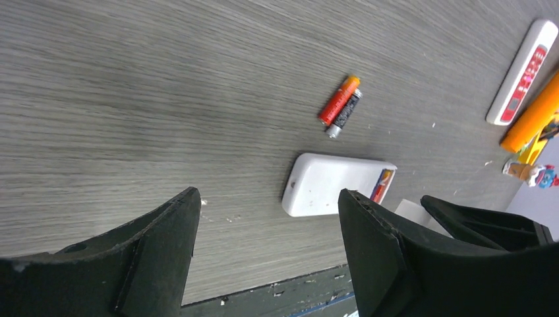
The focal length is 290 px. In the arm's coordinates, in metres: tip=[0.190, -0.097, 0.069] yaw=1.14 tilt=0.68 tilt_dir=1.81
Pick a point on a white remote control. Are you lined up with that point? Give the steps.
White remote control: at (330, 185)
Where the gripper would land if lowered straight down: (226, 151)
Offset right in the image ≈ 0.084 m
Offset up in the image ≈ -0.046 m
Image right, in the arm's axes = (cos(yaw), sin(yaw)) = (cos(1.14), sin(1.14)) = (0.418, 0.909)
Image up, in the arm's axes = (-sin(yaw), cos(yaw)) = (-0.909, 0.418)
Move = offset right * image right + offset up * image up = 0.084 * (0.418, 0.909) + (-0.046) * (-0.909, 0.418) = (0.077, 0.057) m
Goal = tip + move = (0.190, -0.097) + (0.077, 0.057) = (0.267, -0.040) m
Distance to move = sqrt(0.077^2 + 0.057^2) = 0.096 m
Lined up (within 0.02 m)? 0.096 >= 0.02, so no
